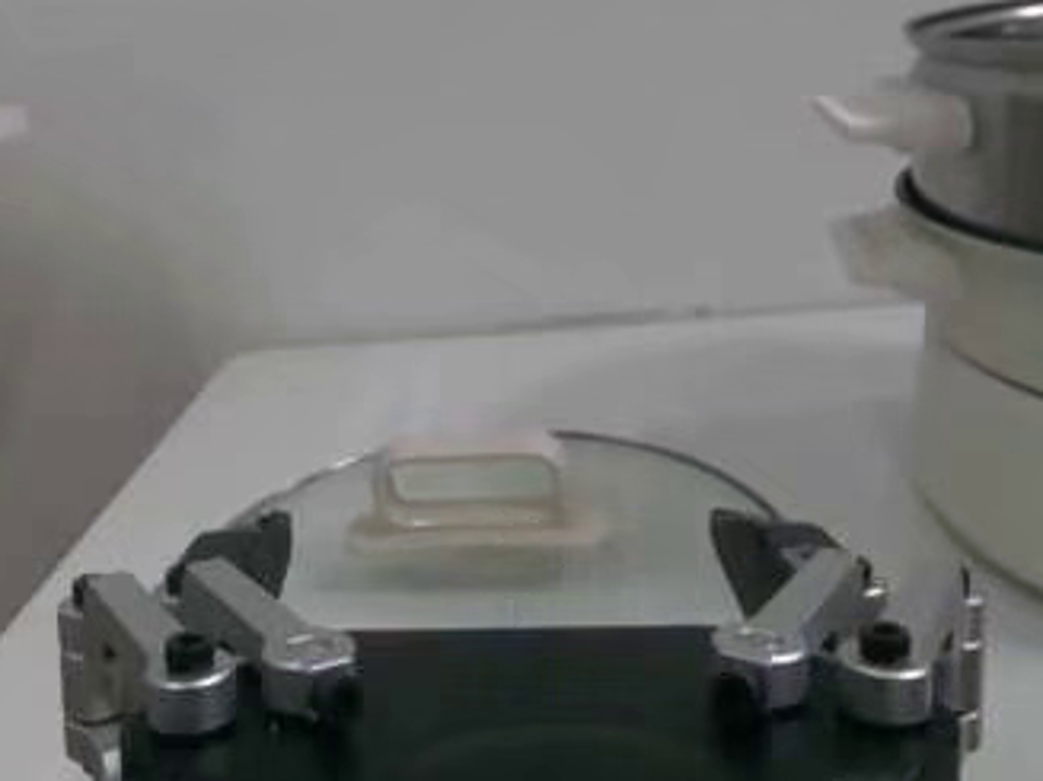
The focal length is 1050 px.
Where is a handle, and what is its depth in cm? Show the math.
Location: (904, 116)
Edge pixels: (821, 117), (971, 117)
Apparent size = 971 − 821 = 150 px
Real size ≈ 5.8 cm
Depth = focal length × real size / apparent size = 1050 × 5.8 / 150 = 40.6 cm
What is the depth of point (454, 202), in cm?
78.0
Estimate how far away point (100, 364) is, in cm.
85.3
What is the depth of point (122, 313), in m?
0.84
